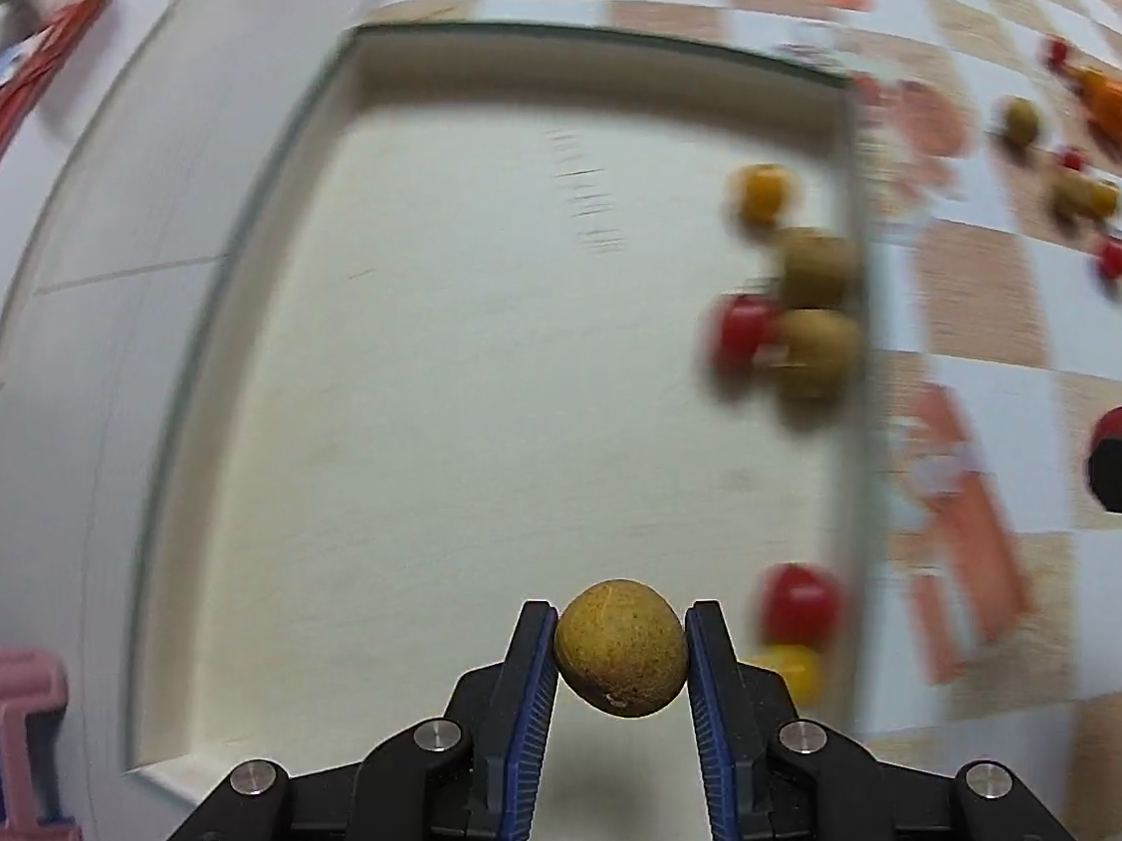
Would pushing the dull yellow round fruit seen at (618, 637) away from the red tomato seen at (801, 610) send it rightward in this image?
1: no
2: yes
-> 1
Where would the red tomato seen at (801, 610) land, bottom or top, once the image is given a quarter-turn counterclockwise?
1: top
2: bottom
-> 1
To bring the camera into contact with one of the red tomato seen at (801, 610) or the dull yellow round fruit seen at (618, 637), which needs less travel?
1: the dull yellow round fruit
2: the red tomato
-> 1
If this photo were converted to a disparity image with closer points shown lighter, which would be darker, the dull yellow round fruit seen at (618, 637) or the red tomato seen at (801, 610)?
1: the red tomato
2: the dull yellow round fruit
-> 1
